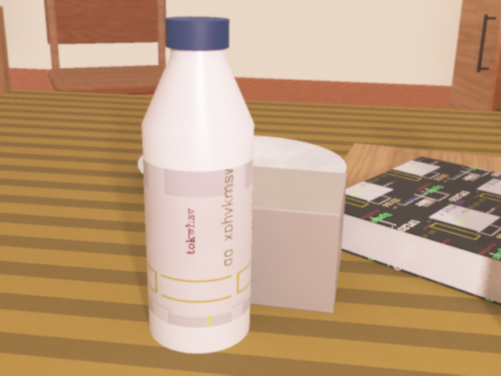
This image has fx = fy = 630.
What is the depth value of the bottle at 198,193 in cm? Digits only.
29.1
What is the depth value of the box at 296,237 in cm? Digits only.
34.8
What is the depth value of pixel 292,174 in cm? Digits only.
40.5
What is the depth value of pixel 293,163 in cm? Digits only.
61.6
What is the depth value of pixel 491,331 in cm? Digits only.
34.5
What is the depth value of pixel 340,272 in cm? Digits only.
40.8
